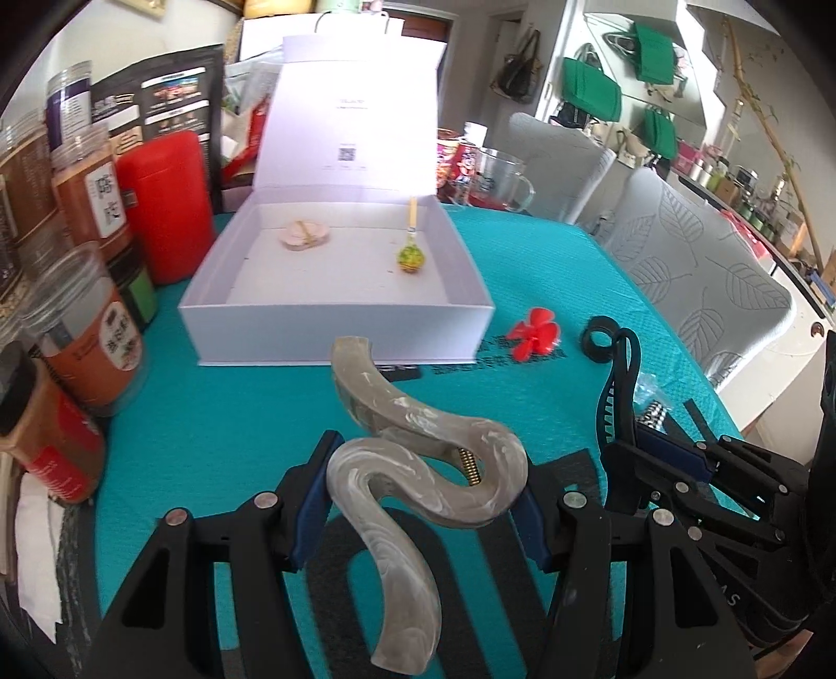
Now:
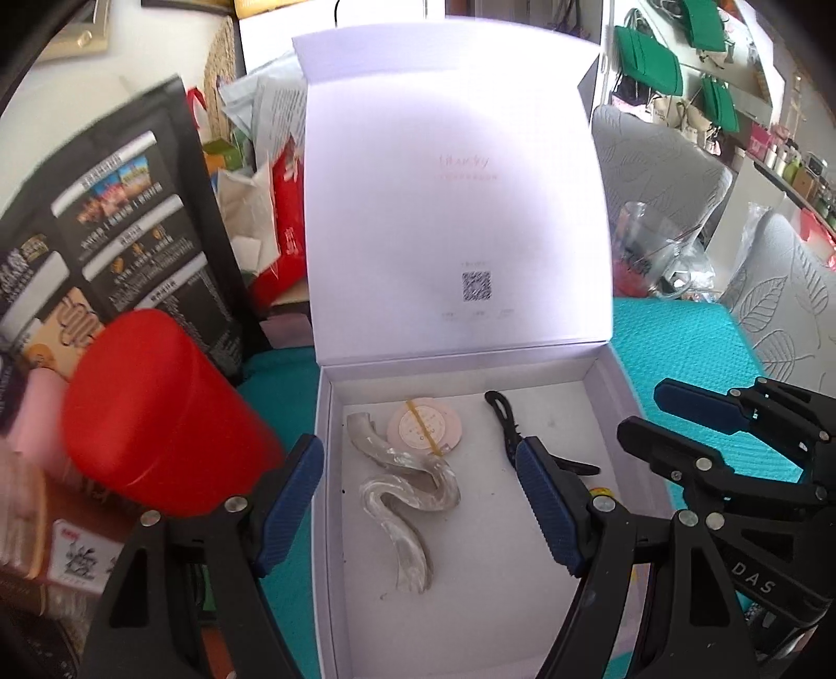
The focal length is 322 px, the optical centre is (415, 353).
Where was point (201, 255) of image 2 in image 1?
[207, 134]
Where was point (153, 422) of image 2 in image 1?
[178, 152]
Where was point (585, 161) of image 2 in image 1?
[426, 103]
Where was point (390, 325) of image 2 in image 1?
[296, 169]
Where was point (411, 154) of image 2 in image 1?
[326, 97]
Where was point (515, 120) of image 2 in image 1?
[387, 84]
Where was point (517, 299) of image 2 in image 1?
[369, 162]
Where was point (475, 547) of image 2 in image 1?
[321, 283]
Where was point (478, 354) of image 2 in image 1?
[342, 188]
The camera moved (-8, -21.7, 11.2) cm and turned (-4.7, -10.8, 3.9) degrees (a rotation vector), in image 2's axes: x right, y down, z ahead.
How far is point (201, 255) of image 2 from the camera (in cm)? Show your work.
Same point in image 1: (207, 134)
Lens distortion: too large to triangulate
Depth ~ 18.4 cm
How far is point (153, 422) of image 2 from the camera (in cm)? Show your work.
Same point in image 1: (178, 152)
Lens distortion: too large to triangulate
Depth ~ 10.1 cm
